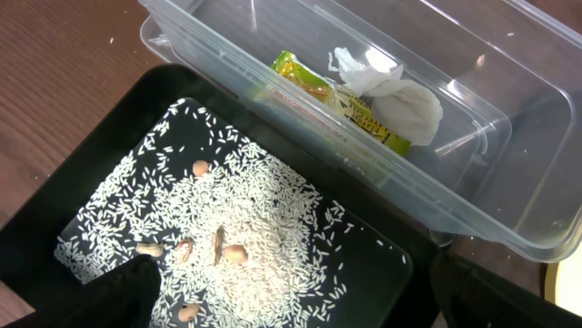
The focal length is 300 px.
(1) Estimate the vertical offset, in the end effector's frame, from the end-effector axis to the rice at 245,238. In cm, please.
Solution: down 8.3 cm
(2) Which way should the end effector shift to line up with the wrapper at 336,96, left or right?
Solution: right
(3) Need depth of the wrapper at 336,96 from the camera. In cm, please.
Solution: 24.6 cm
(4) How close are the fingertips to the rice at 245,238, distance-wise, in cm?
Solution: 14.6 cm
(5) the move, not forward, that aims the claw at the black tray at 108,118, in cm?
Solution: left 13.5 cm and up 0.8 cm
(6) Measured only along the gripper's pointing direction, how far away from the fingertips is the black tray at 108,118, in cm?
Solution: 13.8 cm
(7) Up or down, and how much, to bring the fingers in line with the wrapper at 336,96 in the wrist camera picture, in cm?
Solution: up 1.6 cm
